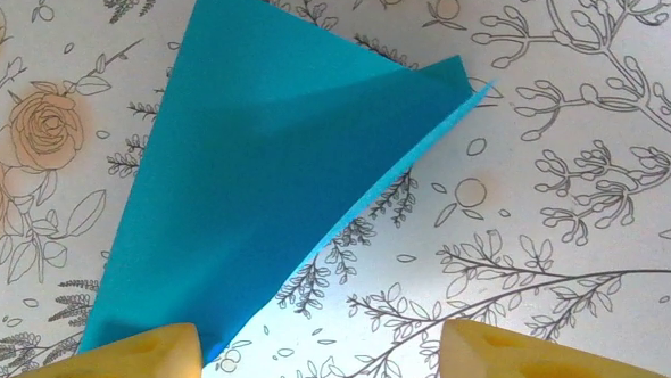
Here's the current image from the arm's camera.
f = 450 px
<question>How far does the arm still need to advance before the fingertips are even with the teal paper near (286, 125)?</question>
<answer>roughly 6 centimeters</answer>
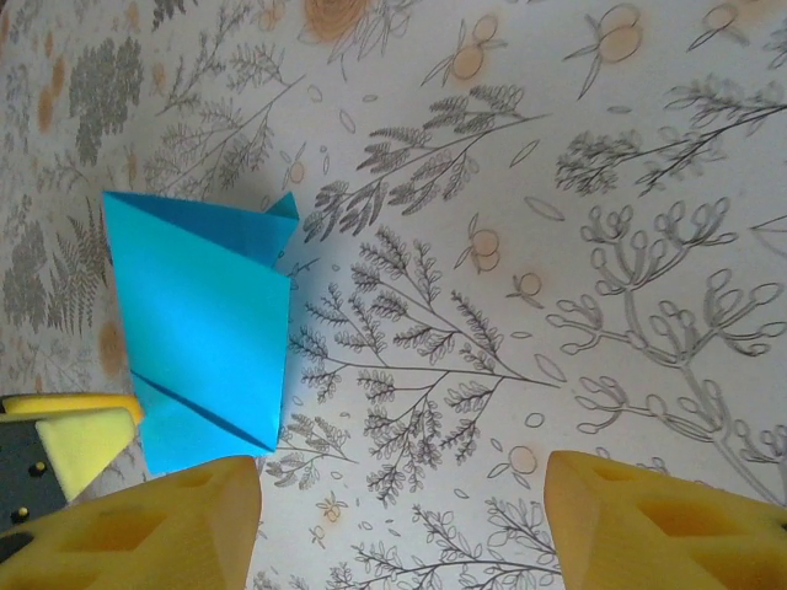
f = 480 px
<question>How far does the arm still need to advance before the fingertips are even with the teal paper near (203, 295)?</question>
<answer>roughly 11 centimeters</answer>
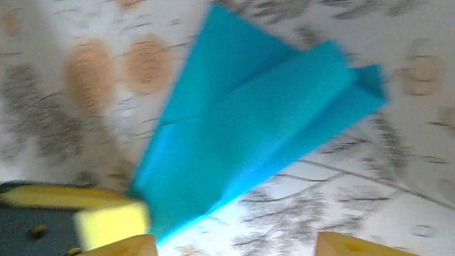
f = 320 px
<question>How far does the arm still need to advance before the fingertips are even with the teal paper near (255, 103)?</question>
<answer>roughly 5 centimeters</answer>
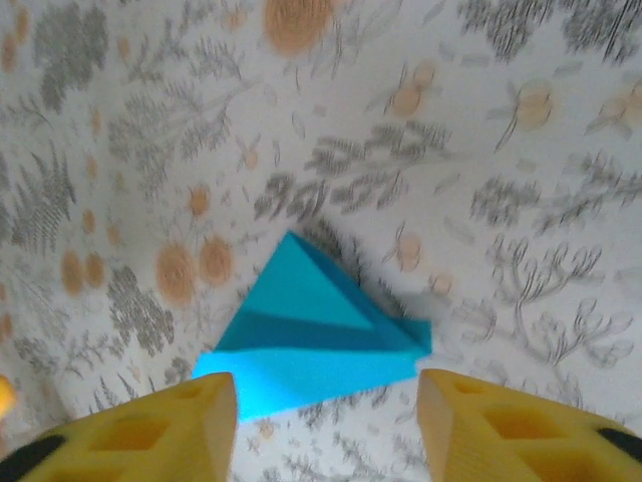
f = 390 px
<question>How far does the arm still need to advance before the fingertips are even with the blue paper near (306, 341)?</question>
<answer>roughly 6 centimeters</answer>
